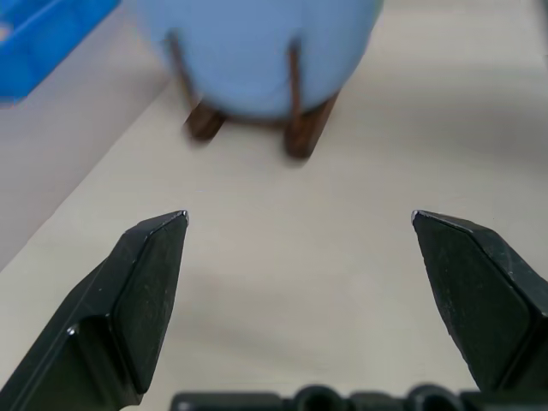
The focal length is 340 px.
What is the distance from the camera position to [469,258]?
75 mm

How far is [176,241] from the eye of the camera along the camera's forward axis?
3.57 inches

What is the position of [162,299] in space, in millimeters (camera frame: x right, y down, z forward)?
(-26, 21, 78)

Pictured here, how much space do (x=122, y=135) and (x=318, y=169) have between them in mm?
180

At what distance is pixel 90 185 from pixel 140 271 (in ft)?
0.772

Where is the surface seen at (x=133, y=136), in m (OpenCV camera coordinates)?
(-0.125, -0.063, 0.298)

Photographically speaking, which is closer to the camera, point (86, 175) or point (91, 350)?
point (91, 350)

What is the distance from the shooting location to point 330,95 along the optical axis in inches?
10.96

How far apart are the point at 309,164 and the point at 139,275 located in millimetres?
201

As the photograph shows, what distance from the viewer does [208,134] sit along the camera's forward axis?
0.289 meters

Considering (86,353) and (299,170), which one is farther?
(299,170)

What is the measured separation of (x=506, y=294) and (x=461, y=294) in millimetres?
14

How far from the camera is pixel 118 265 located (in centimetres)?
6.7

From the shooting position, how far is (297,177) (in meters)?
0.250

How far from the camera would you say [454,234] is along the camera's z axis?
8.1cm

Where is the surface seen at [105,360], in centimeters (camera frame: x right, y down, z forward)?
(-3.1, 2.8, 6.1)

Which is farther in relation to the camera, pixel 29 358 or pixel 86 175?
pixel 86 175

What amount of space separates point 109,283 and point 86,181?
244 mm

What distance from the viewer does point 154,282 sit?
0.243ft

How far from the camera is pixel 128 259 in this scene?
69mm

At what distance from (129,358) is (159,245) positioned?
0.025 m
